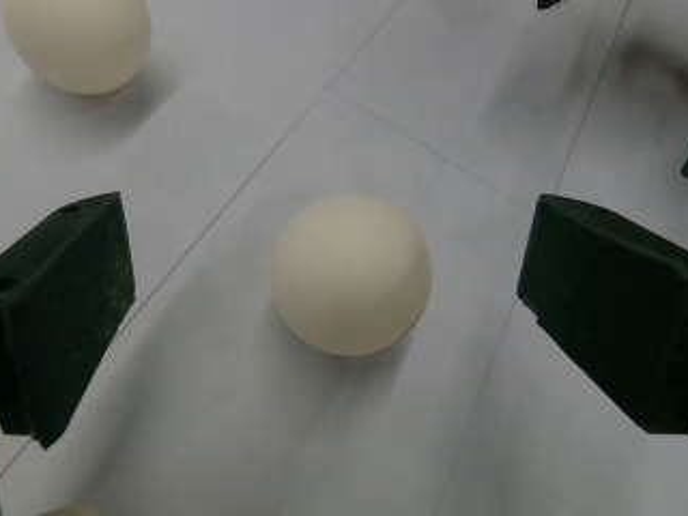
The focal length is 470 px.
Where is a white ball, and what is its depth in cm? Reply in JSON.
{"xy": [351, 267], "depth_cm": 10.0}
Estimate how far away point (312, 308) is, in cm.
10.6
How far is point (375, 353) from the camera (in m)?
0.13
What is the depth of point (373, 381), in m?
0.13
